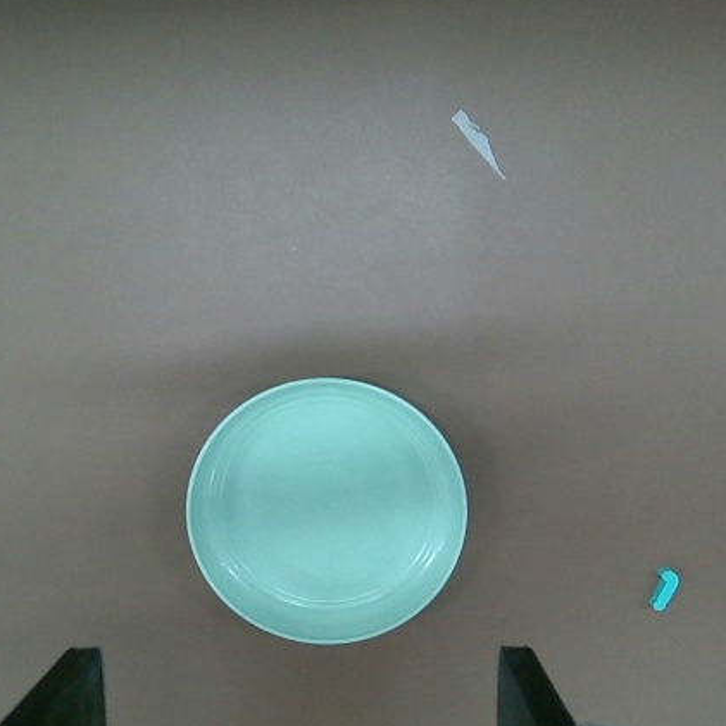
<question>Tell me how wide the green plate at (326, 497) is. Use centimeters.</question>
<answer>19.8cm.</answer>
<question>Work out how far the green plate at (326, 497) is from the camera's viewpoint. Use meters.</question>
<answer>0.493m.</answer>
